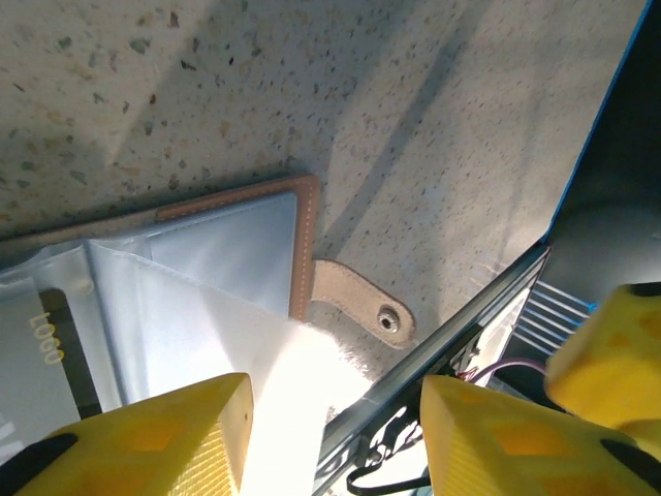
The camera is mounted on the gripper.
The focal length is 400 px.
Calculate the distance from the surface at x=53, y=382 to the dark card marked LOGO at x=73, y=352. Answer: 8 mm
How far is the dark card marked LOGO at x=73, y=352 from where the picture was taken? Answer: 98 mm
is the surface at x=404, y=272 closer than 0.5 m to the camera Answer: yes
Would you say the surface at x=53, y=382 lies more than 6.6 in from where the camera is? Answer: no
